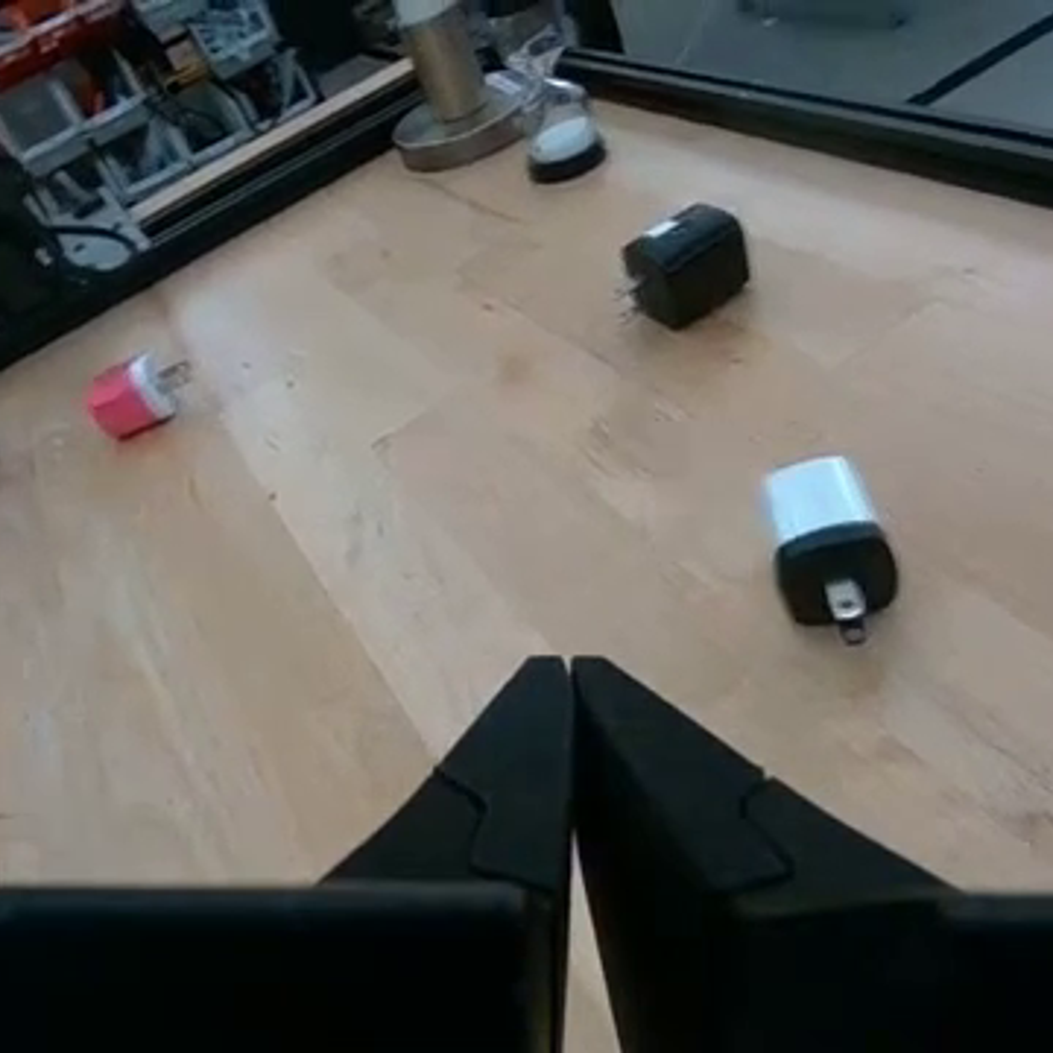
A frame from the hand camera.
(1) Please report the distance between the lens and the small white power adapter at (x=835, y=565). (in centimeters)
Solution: 23.8 centimeters.
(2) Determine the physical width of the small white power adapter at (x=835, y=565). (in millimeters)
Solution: 27 millimeters.
